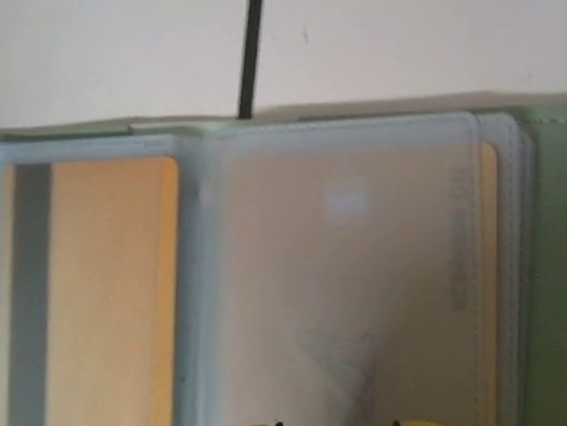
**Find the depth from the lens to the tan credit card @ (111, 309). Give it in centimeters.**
13.0

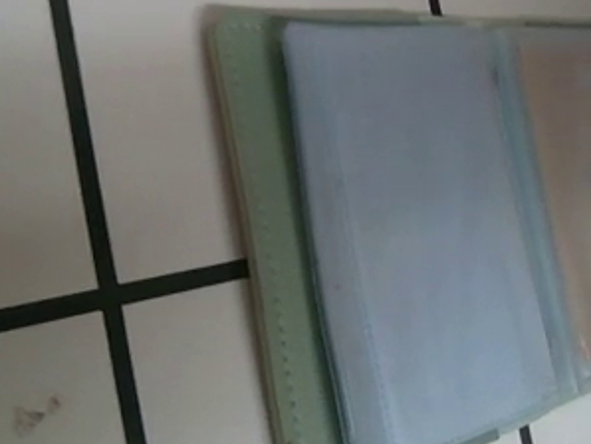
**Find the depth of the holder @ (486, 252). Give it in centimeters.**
19.0

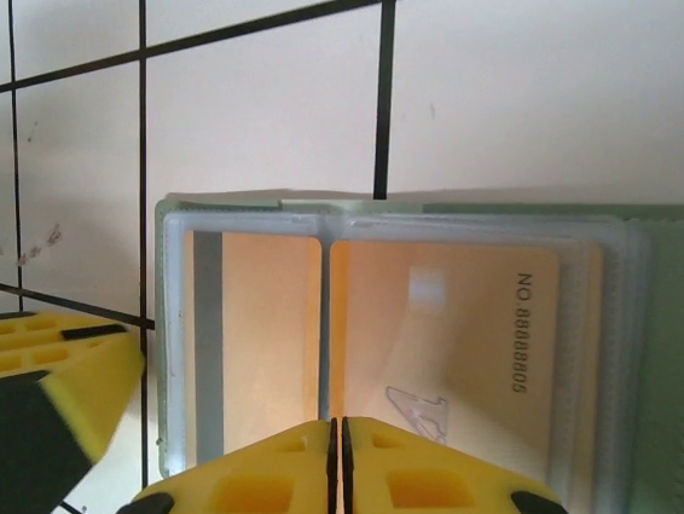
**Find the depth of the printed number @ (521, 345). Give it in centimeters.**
10.2

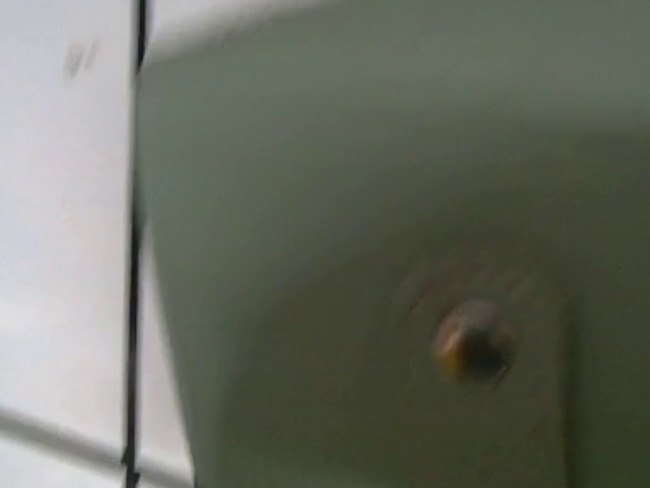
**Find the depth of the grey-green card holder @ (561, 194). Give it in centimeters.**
7.8

